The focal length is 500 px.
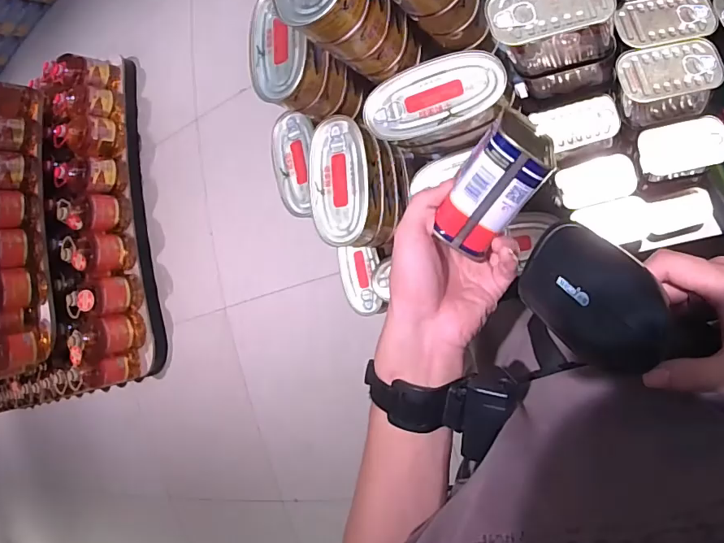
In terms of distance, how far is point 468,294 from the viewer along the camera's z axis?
0.362 meters

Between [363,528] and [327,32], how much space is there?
0.390 metres

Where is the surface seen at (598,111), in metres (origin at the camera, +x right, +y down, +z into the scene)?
(0.237, -0.173, 0.460)

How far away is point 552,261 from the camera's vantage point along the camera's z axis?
0.278 meters

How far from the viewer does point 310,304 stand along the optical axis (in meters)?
1.764

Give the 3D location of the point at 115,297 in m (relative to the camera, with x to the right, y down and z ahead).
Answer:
(-1.032, 0.086, 1.889)

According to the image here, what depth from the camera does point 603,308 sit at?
0.802ft

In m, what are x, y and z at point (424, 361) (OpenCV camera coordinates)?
(0.042, 0.062, 0.339)

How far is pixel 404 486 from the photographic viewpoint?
34.6cm

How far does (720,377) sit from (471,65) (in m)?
0.353

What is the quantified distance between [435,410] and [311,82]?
0.338 meters

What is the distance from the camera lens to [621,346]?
0.238 meters

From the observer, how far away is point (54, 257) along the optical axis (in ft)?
5.918

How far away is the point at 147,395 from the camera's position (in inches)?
84.17

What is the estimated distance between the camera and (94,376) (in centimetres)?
181.2

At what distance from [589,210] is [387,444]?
0.382 meters
